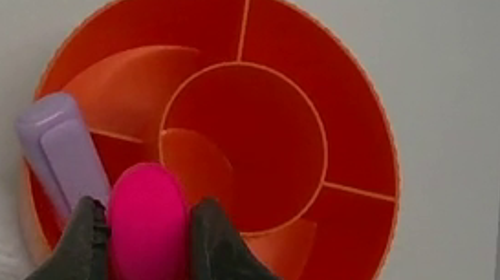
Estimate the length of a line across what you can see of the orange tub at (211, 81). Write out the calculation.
True size ≈ 14.2 cm
Edges: (87, 20), (395, 214)
Apparent size = √((395 - 87)² + (214 - 20)²) = 364 px
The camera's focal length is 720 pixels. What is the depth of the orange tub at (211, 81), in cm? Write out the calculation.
Distance from the camera = focal length × true size / apparent size = 720 × 14.2 / 364 = 28.1 cm
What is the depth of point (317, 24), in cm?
29.6
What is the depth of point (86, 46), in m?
0.296
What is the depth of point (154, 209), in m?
0.129
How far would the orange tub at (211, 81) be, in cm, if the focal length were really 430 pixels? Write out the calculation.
Distance from the camera = focal length × true size / apparent size = 430 × 14.2 / 364 = 16.8 cm
